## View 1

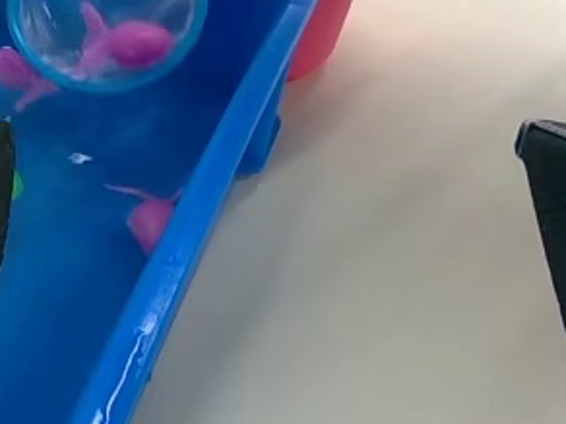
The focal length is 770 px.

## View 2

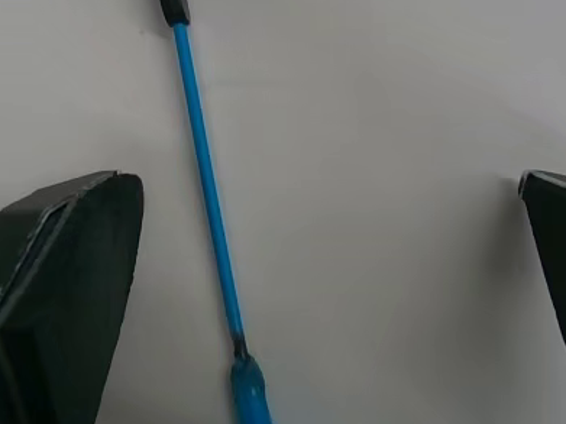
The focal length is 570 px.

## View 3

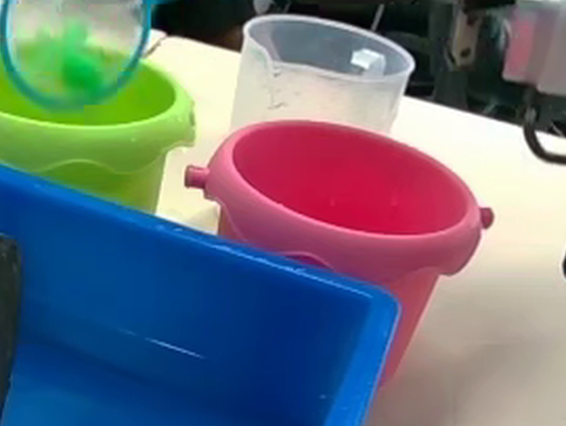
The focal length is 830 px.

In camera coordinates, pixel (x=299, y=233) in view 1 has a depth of 29 cm.
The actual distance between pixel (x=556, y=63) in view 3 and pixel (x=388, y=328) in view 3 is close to 16 cm.
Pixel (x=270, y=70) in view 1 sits 23 cm from the camera.
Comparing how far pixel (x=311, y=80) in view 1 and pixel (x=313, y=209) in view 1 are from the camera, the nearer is pixel (x=313, y=209) in view 1.
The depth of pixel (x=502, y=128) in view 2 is 10 cm.
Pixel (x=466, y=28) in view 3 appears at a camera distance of 39 cm.
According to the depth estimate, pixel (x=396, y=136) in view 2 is 10 cm from the camera.
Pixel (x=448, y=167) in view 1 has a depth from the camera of 34 cm.
